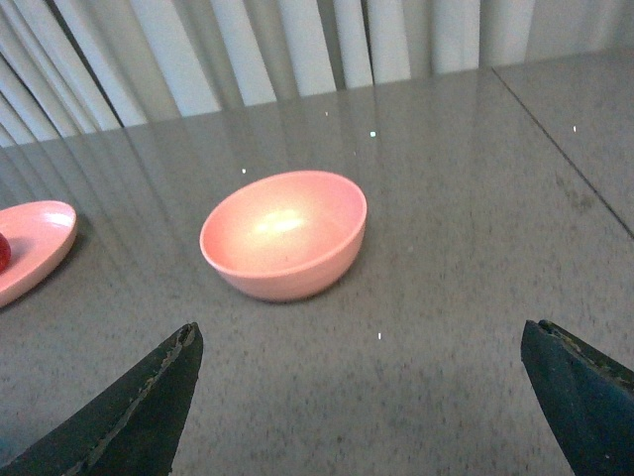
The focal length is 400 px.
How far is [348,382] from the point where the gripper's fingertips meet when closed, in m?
0.170

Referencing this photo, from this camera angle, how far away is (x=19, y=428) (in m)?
0.276

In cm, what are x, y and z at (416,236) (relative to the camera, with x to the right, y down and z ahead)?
(8.8, -0.5, 35.3)

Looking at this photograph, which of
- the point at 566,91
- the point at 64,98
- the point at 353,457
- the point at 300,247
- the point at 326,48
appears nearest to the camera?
the point at 353,457

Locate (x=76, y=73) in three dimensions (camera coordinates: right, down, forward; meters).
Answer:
(-0.429, -0.300, 0.695)

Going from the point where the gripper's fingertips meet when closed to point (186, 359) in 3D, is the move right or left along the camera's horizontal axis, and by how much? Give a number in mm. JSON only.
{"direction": "left", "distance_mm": 38}

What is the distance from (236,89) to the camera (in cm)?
71.5

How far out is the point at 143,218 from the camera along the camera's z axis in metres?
0.472

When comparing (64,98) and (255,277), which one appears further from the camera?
(64,98)

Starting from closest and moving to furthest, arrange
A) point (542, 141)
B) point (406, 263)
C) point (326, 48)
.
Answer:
point (406, 263) → point (542, 141) → point (326, 48)

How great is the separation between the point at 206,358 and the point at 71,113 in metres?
0.702

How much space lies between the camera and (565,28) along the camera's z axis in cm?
61.0

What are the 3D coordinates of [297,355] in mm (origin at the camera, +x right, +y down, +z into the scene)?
(-14, 80, 279)

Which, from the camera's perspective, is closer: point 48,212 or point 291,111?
point 48,212

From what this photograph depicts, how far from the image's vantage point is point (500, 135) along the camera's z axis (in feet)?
1.514

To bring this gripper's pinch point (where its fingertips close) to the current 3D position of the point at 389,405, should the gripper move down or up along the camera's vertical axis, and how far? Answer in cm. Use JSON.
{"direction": "down", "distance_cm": 7.6}

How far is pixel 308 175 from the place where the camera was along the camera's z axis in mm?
364

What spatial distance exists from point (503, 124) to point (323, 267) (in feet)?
1.139

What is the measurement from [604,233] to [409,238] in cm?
15.3

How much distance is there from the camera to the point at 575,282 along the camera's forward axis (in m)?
0.281

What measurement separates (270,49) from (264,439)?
62.0cm

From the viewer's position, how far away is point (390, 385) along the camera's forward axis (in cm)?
24.8

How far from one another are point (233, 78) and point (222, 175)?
0.274 metres

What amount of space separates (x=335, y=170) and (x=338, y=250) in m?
0.222

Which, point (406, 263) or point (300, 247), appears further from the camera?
point (300, 247)

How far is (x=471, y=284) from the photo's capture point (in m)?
0.298

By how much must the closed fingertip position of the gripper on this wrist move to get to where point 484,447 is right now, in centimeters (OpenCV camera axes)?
(8.2, 8.8, 10.9)
